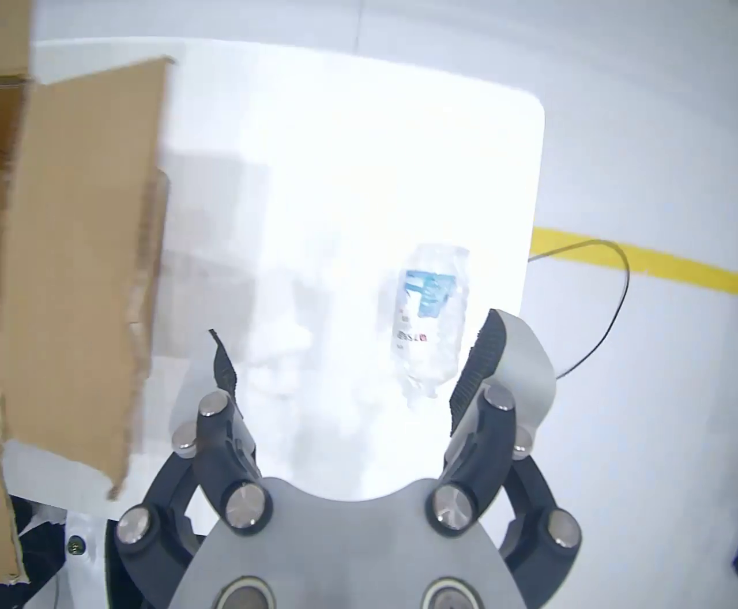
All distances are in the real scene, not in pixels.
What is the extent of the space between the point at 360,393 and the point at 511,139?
1.175ft

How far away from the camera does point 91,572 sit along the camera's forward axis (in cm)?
59.5

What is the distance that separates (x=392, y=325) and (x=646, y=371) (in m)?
1.291

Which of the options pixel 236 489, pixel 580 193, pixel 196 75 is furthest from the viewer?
pixel 580 193

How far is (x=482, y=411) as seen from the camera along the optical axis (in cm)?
7.5

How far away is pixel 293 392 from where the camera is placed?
32.7 cm

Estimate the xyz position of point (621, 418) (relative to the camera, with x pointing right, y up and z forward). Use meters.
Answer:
(0.983, -0.431, 1.004)

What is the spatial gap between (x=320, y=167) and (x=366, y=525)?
1.086 ft

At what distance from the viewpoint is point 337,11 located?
2.942 ft

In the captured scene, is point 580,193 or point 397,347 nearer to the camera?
point 397,347

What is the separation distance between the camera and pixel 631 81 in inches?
39.92

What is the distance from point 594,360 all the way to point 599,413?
0.201 m

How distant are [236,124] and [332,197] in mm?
138

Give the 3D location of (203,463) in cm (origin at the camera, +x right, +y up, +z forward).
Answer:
(-4.0, -3.9, 6.9)

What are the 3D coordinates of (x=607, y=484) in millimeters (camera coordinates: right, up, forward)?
(938, -681, 1000)

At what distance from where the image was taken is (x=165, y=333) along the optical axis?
1.035ft

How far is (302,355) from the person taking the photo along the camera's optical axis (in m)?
0.325

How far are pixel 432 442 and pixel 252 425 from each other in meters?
0.215

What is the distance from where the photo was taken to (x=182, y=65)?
0.299 m

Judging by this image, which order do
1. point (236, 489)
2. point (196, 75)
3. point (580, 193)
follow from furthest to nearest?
point (580, 193) > point (196, 75) > point (236, 489)

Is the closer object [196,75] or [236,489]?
[236,489]

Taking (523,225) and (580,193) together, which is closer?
(523,225)

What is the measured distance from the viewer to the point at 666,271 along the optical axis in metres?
1.030
